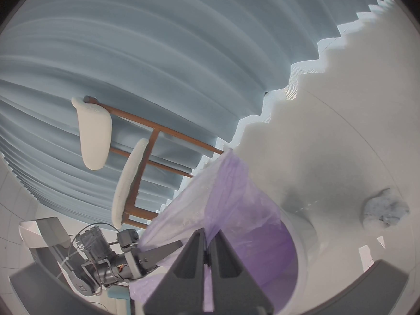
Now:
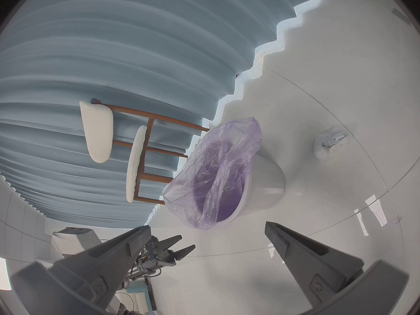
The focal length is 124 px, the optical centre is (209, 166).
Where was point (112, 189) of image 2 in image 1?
[106, 195]
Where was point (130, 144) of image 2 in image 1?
[128, 155]
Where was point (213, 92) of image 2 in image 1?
[234, 108]
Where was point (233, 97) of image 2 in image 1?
[258, 119]
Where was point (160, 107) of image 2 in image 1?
[168, 118]
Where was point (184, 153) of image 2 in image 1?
[190, 172]
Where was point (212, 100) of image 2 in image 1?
[232, 118]
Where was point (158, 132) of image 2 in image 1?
[163, 146]
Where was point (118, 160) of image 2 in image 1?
[114, 168]
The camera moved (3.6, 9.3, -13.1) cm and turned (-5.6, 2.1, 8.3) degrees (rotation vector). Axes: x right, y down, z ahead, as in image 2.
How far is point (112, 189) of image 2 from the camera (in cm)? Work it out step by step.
Same point in image 1: (106, 195)
Lens distortion: too large to triangulate
Depth by eye ≈ 118.5 cm
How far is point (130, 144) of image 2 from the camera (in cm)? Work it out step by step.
Same point in image 1: (128, 155)
Lens distortion: too large to triangulate
Depth by eye ≈ 79.1 cm
